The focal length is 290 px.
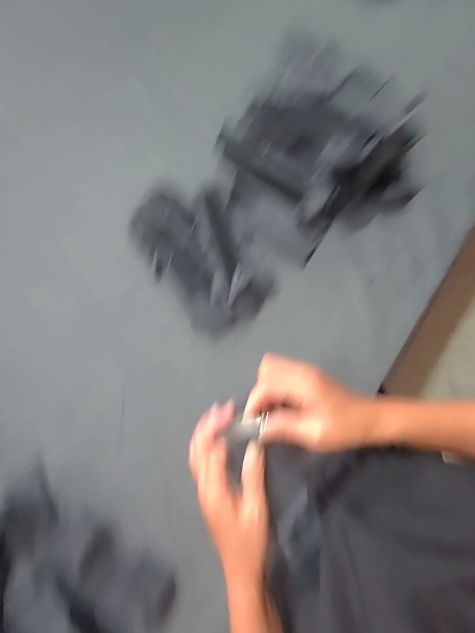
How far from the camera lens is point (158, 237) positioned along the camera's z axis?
422mm

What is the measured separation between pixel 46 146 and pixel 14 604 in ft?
2.331

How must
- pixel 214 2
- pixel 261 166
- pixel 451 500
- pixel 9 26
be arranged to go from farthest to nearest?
pixel 214 2 → pixel 9 26 → pixel 261 166 → pixel 451 500

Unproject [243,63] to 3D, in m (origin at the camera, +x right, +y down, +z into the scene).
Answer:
(0.019, -0.787, 0.904)

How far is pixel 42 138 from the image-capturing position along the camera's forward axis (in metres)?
0.573

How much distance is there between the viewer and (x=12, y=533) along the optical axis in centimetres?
31.9

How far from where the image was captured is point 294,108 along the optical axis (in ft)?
1.255

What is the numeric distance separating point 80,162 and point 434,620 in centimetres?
79.6

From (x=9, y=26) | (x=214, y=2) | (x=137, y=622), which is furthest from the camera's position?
(x=214, y=2)

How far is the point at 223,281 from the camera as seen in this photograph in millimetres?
379

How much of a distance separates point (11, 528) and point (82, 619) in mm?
124

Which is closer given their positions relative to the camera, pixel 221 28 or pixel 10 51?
pixel 10 51

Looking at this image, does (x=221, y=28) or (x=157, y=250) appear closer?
(x=157, y=250)

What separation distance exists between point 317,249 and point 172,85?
0.888 metres

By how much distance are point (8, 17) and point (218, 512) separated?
0.860 m

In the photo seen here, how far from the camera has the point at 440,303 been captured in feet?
4.454

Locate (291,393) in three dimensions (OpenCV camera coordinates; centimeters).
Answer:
(4.9, 7.0, 26.3)

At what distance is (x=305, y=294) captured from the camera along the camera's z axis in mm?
447

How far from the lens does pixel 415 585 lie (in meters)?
0.164

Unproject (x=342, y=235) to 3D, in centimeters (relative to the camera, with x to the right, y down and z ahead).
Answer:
(16.5, -12.8, 45.8)

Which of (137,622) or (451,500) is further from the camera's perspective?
(137,622)

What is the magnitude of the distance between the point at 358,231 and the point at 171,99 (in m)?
0.891

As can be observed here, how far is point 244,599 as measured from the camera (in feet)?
0.799
